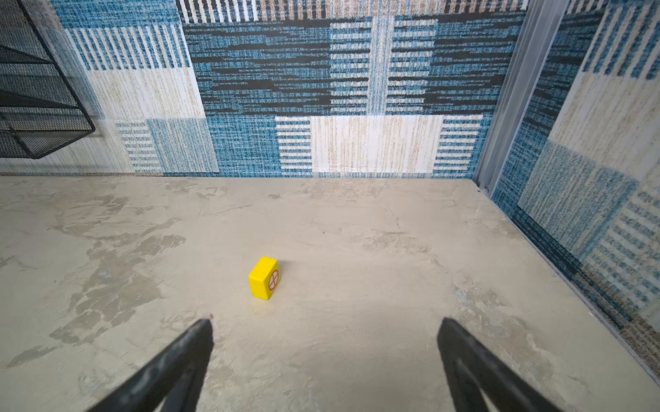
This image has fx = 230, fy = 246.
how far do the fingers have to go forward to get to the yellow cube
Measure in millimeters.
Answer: 119
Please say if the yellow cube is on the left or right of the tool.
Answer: left
